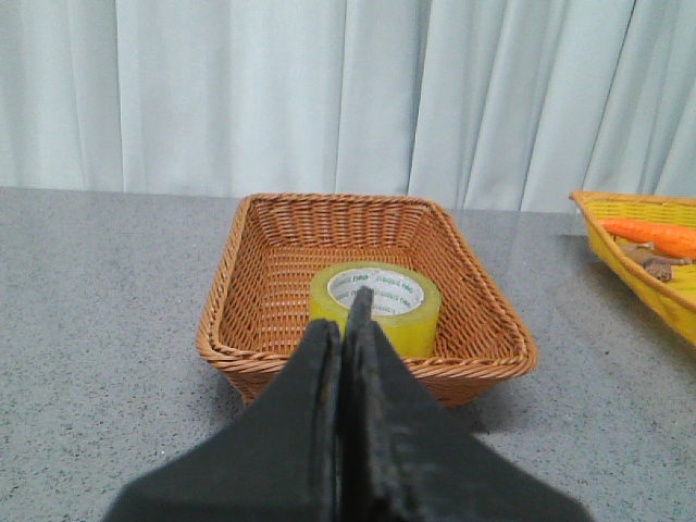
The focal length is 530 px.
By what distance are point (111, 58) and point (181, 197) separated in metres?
0.21

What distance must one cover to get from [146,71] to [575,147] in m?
0.64

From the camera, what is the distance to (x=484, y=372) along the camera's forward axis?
1.180 feet

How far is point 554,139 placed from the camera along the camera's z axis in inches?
32.48

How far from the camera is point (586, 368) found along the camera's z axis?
484mm

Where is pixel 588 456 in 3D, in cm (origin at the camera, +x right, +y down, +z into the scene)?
(17.2, 15.7, 38.5)

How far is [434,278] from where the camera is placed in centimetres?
56.1

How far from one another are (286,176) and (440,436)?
2.522 feet

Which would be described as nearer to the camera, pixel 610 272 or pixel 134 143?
pixel 610 272

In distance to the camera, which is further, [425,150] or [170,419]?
[425,150]

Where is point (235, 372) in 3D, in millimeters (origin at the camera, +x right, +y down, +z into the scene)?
(-73, 87, 345)

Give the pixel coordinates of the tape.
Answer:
(395, 310)

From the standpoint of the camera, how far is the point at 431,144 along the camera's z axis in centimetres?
80.4

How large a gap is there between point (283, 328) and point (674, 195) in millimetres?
737

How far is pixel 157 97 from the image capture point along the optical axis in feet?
2.48

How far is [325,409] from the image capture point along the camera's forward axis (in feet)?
0.28

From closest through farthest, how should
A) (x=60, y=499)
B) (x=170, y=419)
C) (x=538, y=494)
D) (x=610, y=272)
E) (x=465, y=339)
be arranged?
(x=538, y=494) → (x=60, y=499) → (x=170, y=419) → (x=465, y=339) → (x=610, y=272)

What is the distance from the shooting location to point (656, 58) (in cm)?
79.7
